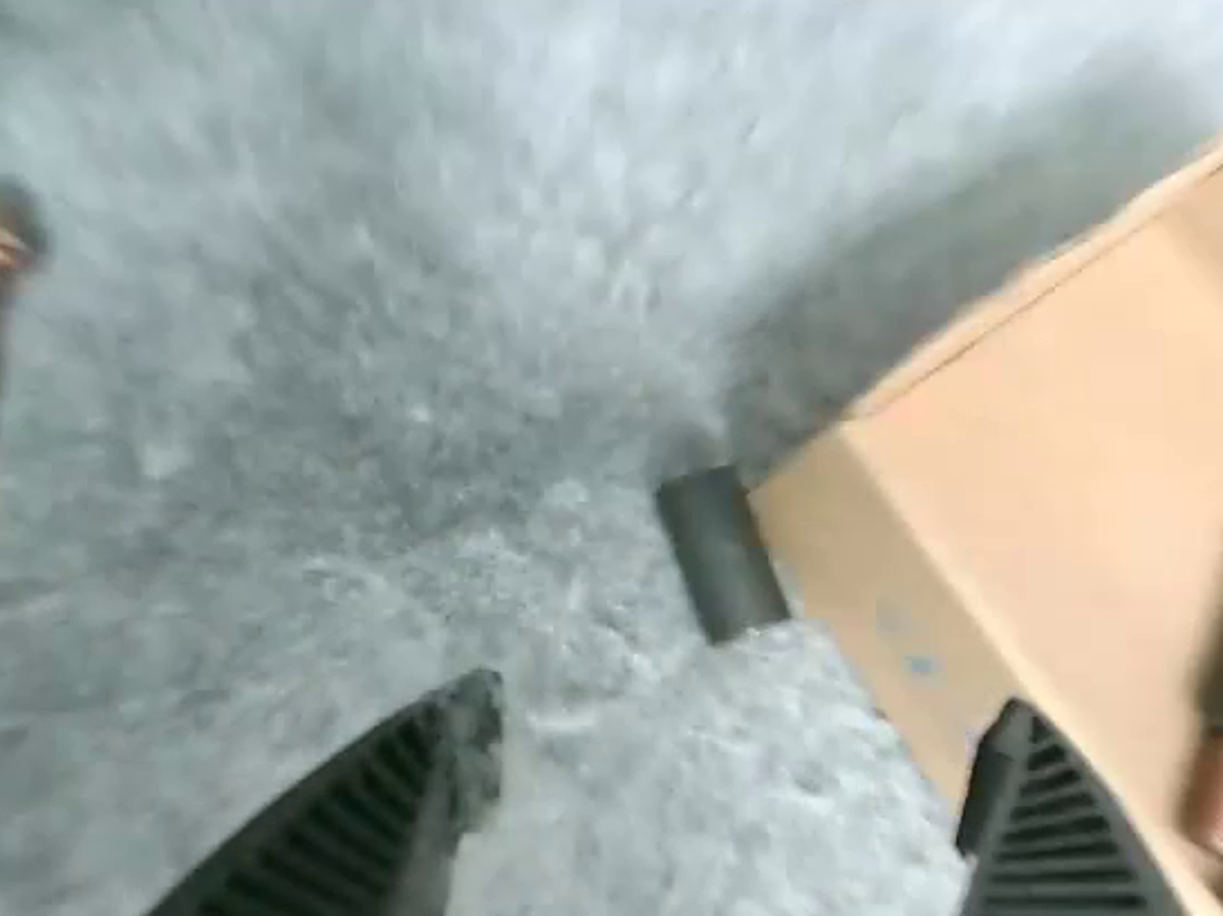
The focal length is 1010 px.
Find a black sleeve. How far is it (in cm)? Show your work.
Position in the image: (720, 554)
Edge pixels: (691, 473), (748, 629)
Apparent span = √((748 − 691)² + (629 − 473)²) = 166 px
Real span ≈ 3.3 cm
Depth = focal length × real span / apparent span = 1010 × 3.3 / 166 = 20.1 cm
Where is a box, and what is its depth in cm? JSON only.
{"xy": [1002, 513], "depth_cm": 23.3}
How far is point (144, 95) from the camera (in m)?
0.212
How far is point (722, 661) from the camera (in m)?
0.211
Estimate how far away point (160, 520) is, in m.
0.194
